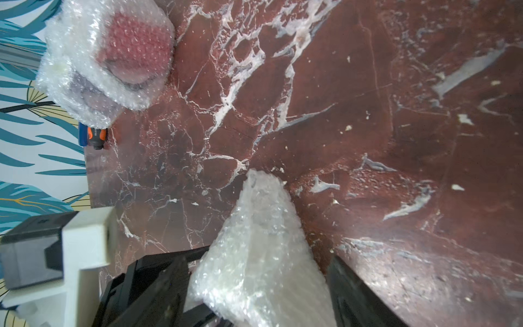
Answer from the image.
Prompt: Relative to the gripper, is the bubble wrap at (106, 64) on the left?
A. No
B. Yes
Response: B

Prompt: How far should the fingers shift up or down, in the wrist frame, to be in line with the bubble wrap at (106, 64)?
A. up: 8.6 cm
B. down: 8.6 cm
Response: A

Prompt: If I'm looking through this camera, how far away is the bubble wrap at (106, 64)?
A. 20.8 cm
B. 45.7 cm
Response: A

